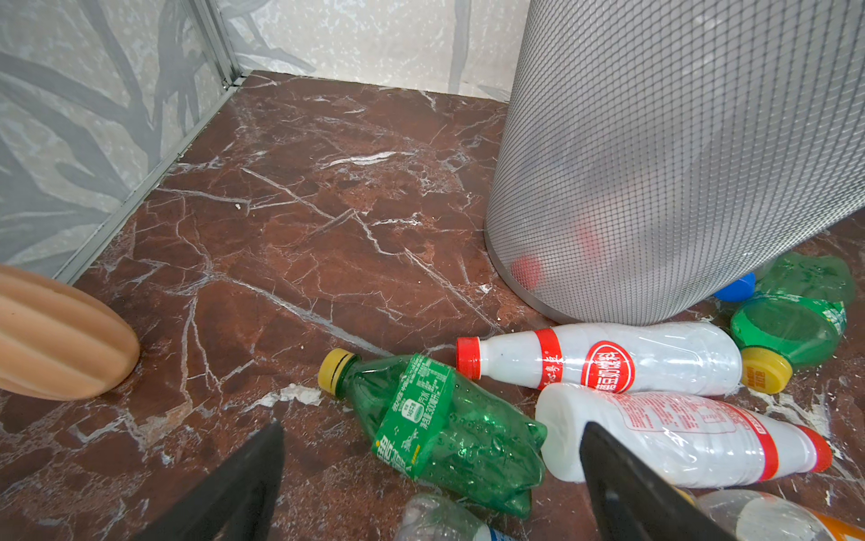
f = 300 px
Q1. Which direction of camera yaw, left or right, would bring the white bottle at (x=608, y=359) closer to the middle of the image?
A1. right

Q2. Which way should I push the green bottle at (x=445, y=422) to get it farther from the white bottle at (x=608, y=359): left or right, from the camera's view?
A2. left

